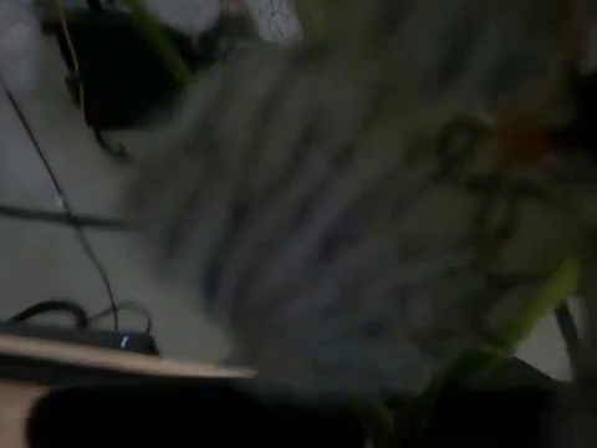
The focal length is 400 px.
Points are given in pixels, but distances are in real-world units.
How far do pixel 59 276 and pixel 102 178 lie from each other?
2.153ft

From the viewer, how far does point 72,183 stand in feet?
6.93

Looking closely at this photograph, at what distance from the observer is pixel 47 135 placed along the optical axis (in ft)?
8.02

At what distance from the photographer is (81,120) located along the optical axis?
2.58 meters

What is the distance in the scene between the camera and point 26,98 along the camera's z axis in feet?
9.07

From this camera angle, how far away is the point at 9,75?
3.03 m

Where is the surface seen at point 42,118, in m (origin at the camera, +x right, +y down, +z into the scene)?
(-1.514, -0.627, 2.578)

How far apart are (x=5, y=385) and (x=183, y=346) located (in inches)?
42.86

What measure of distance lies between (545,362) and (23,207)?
7.418 feet

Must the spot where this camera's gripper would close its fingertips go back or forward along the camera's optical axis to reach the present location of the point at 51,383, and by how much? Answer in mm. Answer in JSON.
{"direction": "forward", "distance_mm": 277}

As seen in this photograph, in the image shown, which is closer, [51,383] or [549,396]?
[549,396]

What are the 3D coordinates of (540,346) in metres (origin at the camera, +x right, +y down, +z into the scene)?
(0.861, 0.438, 1.354)

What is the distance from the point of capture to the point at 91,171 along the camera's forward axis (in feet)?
7.21

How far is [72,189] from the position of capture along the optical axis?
2077mm

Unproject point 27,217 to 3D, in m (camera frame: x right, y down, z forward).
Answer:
(-1.192, -0.030, 1.922)

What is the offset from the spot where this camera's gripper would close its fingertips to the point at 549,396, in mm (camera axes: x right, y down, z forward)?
(1, -3, -71)

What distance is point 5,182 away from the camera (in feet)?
6.88

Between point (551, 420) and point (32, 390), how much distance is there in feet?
1.49

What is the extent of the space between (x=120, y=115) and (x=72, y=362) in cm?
235.1

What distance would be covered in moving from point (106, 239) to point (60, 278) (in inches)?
9.44

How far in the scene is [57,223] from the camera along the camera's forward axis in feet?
6.20
